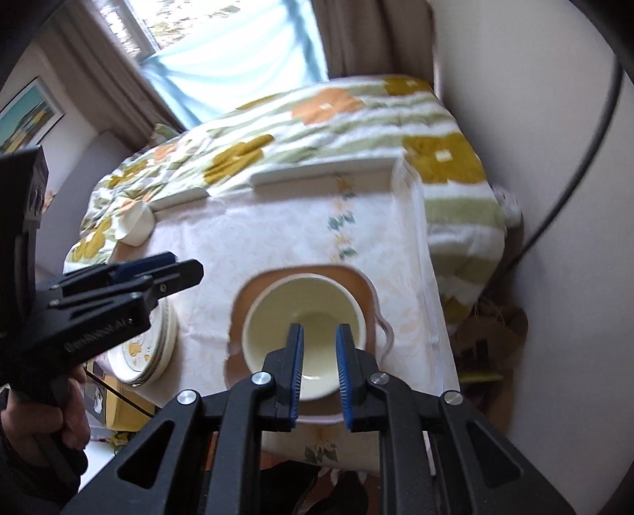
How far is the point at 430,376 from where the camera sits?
0.202 metres

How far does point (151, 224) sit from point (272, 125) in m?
0.614

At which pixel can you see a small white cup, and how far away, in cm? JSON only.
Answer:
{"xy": [137, 224], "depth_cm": 39.7}

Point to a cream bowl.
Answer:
(313, 309)

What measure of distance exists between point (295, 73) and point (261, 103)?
0.371 metres

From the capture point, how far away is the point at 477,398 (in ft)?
2.165

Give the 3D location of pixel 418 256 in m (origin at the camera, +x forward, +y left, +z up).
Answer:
(0.252, -0.110, 0.016)

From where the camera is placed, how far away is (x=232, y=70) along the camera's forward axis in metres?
0.972

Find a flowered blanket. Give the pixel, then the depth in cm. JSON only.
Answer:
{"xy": [337, 119], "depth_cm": 71.4}

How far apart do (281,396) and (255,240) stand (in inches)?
11.58

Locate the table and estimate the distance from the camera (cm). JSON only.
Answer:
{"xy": [277, 238], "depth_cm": 33.2}

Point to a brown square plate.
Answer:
[365,285]

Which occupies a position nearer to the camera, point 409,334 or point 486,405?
point 409,334

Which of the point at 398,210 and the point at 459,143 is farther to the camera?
the point at 459,143

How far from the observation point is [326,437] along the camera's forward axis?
20.1 cm

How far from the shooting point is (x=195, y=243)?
14.75 inches

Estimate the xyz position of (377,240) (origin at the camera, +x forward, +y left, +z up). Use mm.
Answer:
(289, -72, 36)

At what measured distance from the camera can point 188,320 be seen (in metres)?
0.316

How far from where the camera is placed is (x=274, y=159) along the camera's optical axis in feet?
2.233

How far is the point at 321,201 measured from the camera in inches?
13.30

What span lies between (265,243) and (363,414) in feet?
0.973

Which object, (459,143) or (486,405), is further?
(486,405)

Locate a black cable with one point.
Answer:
(592, 153)
